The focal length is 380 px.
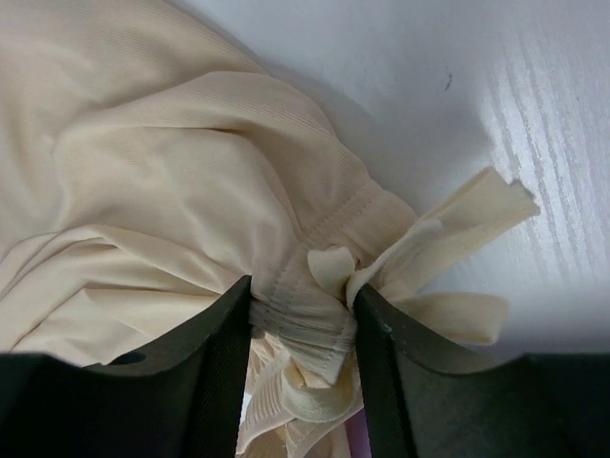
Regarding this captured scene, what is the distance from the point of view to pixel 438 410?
54 mm

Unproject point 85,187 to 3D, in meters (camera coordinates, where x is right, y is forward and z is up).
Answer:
(-0.127, 0.219, 0.024)

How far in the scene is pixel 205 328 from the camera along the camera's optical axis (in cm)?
9.3

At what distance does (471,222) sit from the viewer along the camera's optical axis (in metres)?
0.140

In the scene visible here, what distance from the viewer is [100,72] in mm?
176

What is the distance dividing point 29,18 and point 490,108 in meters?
0.202

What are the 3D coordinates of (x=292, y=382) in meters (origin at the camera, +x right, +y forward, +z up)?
(-0.005, 0.138, -0.056)

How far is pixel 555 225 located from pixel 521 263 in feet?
0.071

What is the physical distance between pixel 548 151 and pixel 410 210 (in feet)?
0.175

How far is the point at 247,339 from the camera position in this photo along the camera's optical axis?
13.2 centimetres

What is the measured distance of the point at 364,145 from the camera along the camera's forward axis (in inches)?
6.25

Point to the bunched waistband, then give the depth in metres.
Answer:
(303, 322), 0.132 metres

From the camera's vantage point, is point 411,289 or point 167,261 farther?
point 167,261

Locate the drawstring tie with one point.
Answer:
[454,225]

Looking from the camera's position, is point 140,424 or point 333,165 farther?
point 333,165

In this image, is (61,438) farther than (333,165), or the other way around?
(333,165)

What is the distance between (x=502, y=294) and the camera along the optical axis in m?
0.173

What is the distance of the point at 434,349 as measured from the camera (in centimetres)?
7.9

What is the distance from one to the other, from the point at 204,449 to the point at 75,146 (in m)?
0.183
